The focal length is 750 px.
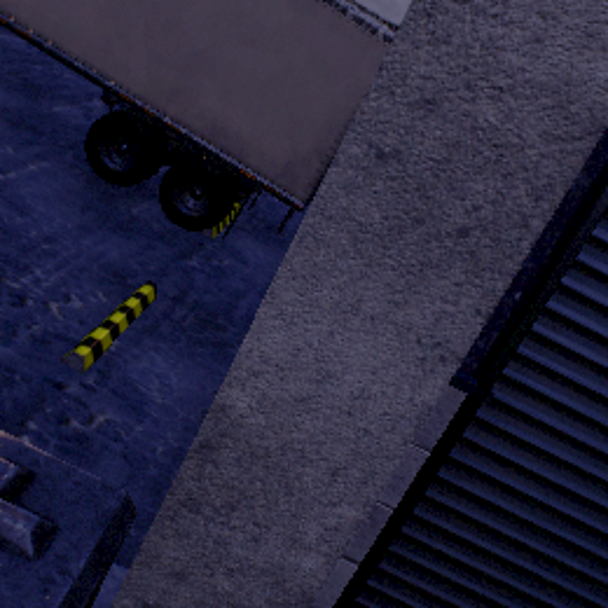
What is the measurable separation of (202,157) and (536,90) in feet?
30.1

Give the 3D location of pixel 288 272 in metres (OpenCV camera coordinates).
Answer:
(-0.05, -0.11, 2.50)

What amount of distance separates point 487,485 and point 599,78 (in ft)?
5.50

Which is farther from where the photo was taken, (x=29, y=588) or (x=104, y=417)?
(x=104, y=417)

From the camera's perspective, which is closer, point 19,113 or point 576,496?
point 576,496

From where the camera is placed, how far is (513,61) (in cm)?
221

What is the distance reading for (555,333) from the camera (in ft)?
9.34

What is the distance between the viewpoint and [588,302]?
9.17ft

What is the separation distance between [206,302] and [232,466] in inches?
268

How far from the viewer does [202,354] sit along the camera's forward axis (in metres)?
8.24

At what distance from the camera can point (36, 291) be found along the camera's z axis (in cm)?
755

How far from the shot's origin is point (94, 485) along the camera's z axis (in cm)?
294

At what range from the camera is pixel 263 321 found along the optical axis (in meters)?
2.56

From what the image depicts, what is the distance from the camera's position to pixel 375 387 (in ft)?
8.51

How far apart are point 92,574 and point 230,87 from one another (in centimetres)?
884

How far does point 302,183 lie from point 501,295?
8571 mm

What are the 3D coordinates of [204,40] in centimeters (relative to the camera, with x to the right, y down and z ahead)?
(-137, -366, 1033)

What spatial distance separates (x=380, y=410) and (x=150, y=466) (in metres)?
3.97

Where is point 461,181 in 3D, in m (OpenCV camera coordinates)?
(0.50, -0.39, 2.34)

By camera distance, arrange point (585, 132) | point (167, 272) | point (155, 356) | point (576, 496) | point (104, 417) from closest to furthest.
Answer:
1. point (585, 132)
2. point (576, 496)
3. point (104, 417)
4. point (155, 356)
5. point (167, 272)

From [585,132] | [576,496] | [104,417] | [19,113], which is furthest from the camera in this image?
[19,113]

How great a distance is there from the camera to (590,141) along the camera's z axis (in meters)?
2.25

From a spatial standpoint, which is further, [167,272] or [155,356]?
[167,272]
